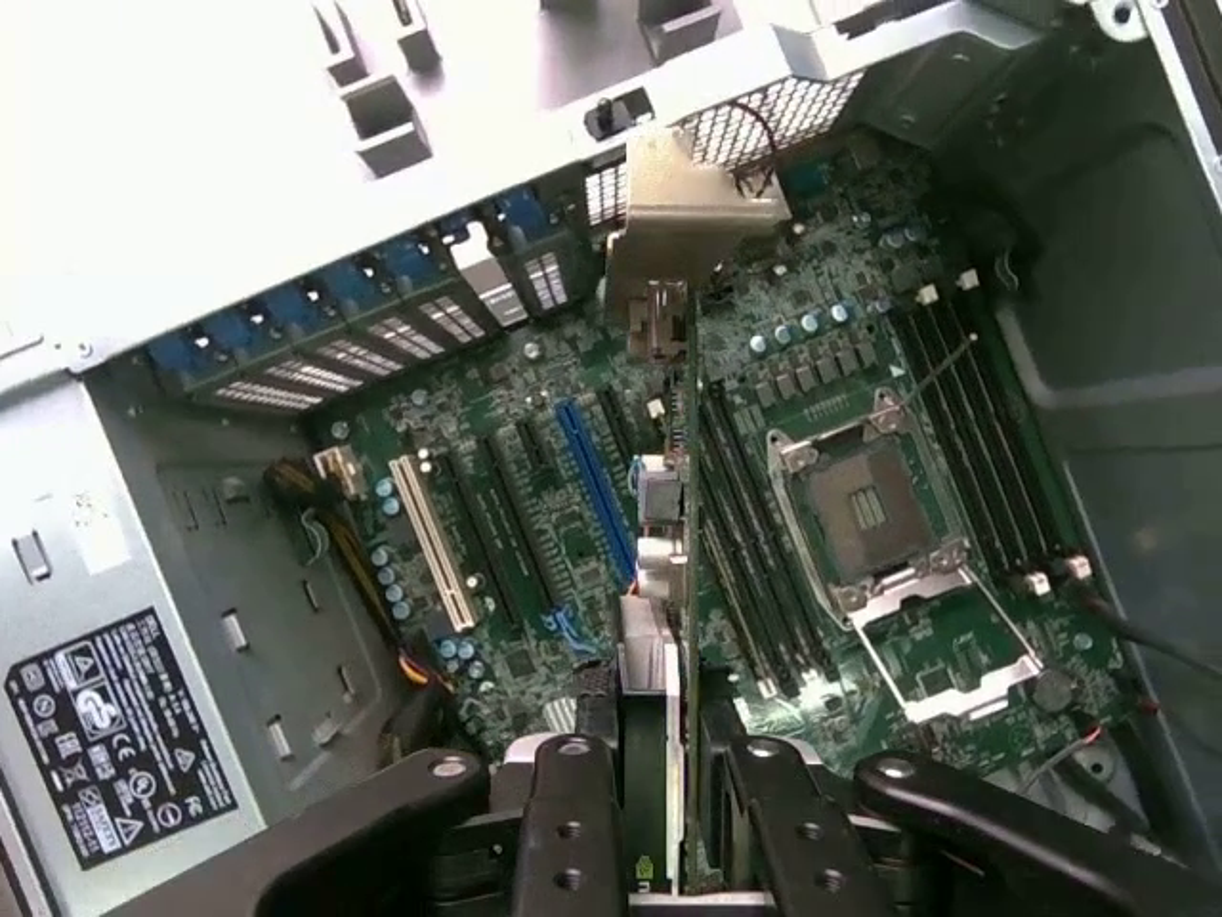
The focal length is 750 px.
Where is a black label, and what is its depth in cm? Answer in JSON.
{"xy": [104, 707], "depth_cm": 21.8}
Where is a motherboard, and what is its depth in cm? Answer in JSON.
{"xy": [881, 476], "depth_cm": 35.8}
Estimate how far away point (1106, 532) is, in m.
0.341
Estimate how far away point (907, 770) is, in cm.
10.0
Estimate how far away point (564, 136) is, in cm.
21.2
